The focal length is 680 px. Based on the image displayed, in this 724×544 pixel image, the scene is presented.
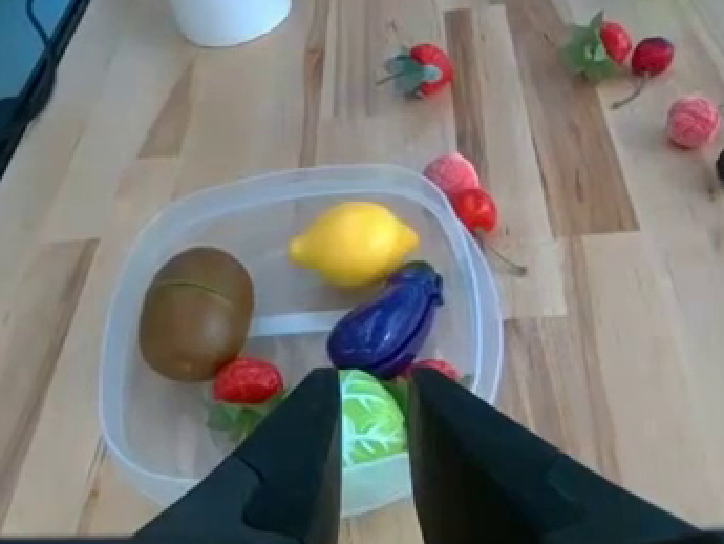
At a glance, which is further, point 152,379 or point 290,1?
point 290,1

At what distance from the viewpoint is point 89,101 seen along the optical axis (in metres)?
0.507

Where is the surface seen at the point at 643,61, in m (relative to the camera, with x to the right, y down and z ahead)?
(0.169, -0.127, 0.427)

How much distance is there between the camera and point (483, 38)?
484 mm

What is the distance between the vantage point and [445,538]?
0.085 m

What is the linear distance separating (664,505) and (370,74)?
32.6cm

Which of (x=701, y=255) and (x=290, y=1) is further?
(x=290, y=1)

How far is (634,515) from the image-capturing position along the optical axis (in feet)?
0.205

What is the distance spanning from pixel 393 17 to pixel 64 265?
0.985 feet

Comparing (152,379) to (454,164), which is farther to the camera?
(454,164)

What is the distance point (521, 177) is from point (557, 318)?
0.319 feet

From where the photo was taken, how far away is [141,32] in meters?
0.561

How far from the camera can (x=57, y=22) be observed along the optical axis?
1.949 ft

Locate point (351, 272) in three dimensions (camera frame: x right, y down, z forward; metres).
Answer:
(-0.005, 0.000, 0.317)

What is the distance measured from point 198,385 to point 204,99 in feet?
0.784

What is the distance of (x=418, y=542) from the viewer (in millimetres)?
275

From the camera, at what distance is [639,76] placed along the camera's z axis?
0.435 m
